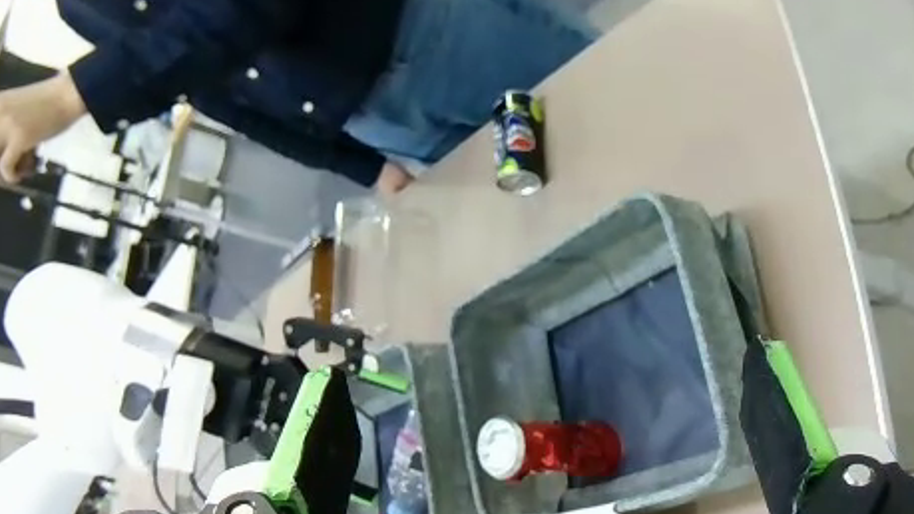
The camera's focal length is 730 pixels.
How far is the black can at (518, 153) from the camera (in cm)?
85.8
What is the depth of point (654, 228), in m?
0.599
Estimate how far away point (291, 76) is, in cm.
92.5
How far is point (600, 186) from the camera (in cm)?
74.4
